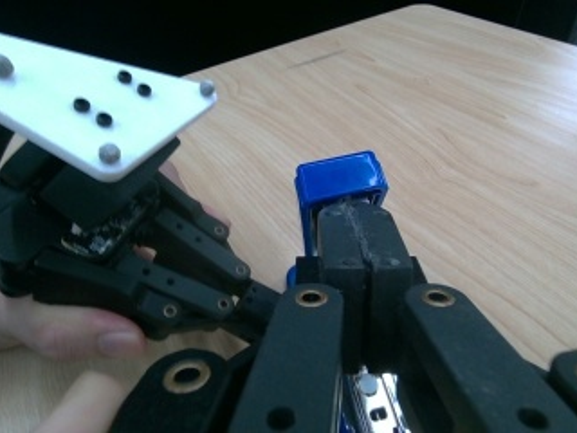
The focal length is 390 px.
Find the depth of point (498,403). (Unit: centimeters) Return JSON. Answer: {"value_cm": 4.7}
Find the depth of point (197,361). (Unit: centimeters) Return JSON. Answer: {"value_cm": 6.2}
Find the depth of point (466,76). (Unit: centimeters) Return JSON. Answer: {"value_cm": 39.6}
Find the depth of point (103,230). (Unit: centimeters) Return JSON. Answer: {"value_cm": 15.2}
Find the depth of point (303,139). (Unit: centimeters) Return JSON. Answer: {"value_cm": 35.1}
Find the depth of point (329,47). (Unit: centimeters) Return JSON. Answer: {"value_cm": 50.0}
